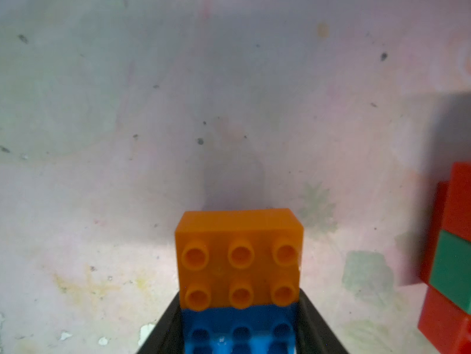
Q1. Which way would a fan aimed from the orange brick at [239, 250] at the green lego brick at [459, 270] push the air, left or right as seen by the camera?
1. right
2. left
A1. 1.

Q2. If you stuck a marker halfway between the orange brick at [239, 250] and the green lego brick at [459, 270], which side of the marker would the orange brick at [239, 250] be on, right or left?
1. left
2. right
A2. 1.

